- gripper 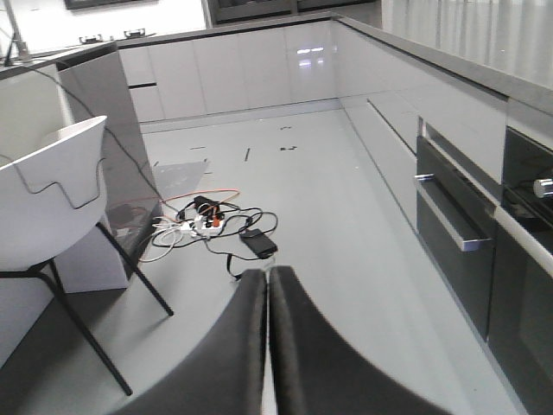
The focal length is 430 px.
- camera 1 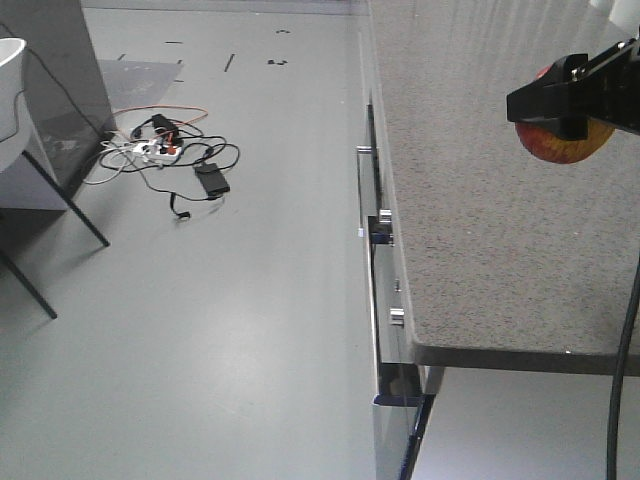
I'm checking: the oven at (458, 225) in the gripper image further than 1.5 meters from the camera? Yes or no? No
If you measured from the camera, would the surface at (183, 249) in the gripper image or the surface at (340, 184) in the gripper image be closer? The surface at (183, 249) in the gripper image
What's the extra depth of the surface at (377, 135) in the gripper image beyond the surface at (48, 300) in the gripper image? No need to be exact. 0.6 meters
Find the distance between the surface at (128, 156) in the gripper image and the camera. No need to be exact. 2.0 meters
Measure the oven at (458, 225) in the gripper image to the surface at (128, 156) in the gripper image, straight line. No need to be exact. 1.4 meters
